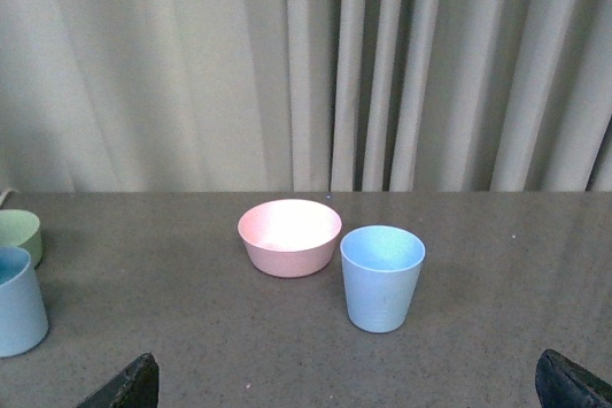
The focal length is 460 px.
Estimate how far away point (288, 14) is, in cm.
56.1
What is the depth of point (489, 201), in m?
0.691
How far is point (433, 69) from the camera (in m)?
0.613
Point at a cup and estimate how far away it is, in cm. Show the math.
Position in the image: (382, 256)
Edges: (382, 225), (382, 332)
Apparent size = 332 - 225 = 107 px
Real size ~ 10.5 cm
Distance = focal length * real size / apparent size = 460 * 10.5 / 107 = 45.1 cm
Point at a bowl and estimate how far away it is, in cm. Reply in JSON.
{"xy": [288, 233], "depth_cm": 59.2}
